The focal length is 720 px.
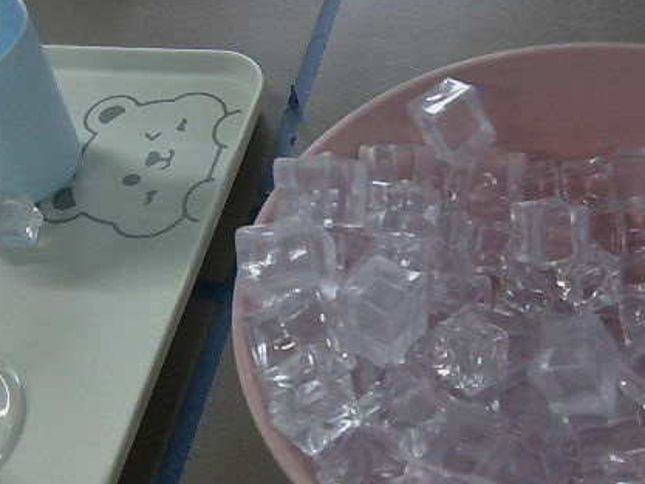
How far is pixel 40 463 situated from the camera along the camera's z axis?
0.292 metres

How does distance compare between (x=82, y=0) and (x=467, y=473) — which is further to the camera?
(x=82, y=0)

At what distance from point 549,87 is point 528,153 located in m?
0.026

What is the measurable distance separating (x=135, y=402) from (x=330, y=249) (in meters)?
0.118

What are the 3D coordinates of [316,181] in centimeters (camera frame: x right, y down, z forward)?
(-0.2, -2.0, 24.0)

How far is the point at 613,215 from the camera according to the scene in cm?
26.1

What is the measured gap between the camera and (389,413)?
19.1 cm

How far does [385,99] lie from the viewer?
10.34 inches

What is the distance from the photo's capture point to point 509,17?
1.387 ft

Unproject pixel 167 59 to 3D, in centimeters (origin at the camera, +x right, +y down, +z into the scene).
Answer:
(-9.0, -10.7, 43.3)

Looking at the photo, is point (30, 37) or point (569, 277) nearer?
point (569, 277)

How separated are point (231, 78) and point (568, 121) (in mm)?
213

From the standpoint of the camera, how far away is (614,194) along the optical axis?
26.3cm

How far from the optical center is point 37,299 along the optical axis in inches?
13.55

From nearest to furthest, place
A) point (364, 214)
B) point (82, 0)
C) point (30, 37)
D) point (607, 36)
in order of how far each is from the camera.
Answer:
1. point (364, 214)
2. point (30, 37)
3. point (607, 36)
4. point (82, 0)

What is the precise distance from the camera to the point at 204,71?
0.427 m

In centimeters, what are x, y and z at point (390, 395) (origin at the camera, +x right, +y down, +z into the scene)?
(1.9, 4.2, 19.4)

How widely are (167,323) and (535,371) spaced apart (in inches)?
6.47

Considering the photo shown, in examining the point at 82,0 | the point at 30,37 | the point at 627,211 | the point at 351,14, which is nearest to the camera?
the point at 627,211

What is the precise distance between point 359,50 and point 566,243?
22.7 cm

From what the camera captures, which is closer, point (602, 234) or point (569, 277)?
point (569, 277)

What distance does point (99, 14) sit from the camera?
48.5 centimetres

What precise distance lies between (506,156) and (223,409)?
0.495ft
